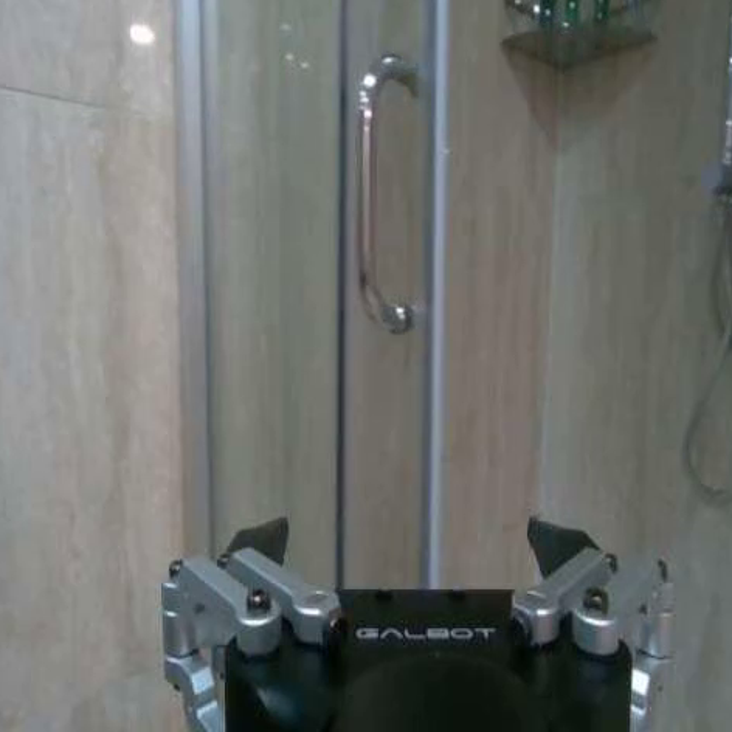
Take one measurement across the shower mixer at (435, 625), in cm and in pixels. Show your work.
Real size ≈ 16.0 cm
Edge pixels: (163, 625), (672, 625)
Apparent size = 672 − 163 = 509 px
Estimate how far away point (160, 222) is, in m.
0.68
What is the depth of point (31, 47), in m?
0.58
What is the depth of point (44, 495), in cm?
63.0
